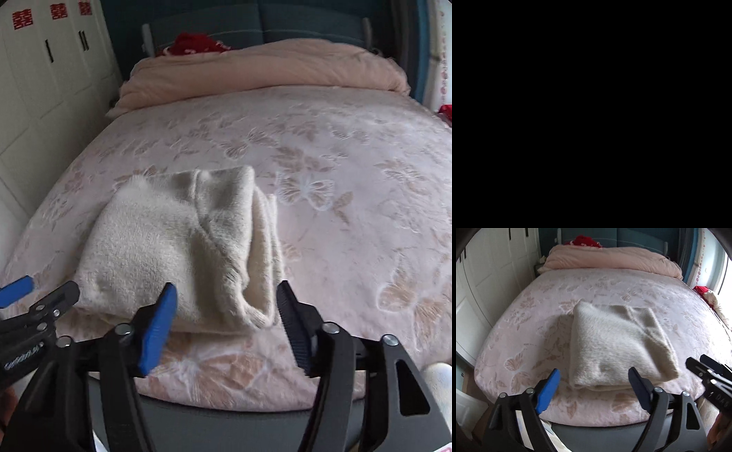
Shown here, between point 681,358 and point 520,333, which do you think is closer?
point 681,358

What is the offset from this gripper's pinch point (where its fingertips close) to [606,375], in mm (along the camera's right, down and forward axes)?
(26, 31, 63)

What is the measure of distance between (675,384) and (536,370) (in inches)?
15.72

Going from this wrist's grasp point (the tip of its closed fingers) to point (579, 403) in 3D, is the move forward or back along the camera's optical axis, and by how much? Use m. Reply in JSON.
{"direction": "forward", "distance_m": 0.078}

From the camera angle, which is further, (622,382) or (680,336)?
(680,336)

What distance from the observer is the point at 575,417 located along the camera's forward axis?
0.189 metres

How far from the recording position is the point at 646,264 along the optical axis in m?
0.830

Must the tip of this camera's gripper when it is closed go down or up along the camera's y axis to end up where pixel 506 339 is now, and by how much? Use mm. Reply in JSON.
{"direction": "up", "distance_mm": 43}

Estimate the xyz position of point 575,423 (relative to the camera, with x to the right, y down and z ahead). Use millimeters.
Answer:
(-38, 182, 182)

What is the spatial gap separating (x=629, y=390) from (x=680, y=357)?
0.729 feet

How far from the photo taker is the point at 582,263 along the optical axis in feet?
2.564

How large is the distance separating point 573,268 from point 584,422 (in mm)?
1058

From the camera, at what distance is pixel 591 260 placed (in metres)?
0.769

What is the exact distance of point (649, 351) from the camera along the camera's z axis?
0.228 meters

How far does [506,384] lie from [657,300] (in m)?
0.763

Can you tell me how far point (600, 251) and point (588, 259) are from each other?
193 mm

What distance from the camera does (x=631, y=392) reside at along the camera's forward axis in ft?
0.732

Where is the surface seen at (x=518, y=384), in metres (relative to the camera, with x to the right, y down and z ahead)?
(-0.201, 0.118, 0.219)

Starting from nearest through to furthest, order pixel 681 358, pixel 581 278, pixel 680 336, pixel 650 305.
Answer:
pixel 681 358 < pixel 680 336 < pixel 650 305 < pixel 581 278

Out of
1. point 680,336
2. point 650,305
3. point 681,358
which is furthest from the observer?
point 650,305

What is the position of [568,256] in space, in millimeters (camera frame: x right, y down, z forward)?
(-230, -810, 752)

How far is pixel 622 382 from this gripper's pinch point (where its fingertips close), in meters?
0.091

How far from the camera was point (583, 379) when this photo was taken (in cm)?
18.6

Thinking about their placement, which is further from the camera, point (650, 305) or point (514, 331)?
point (650, 305)

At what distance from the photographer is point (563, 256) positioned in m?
0.754

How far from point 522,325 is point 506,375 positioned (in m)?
0.206

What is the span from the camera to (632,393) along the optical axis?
0.724 ft
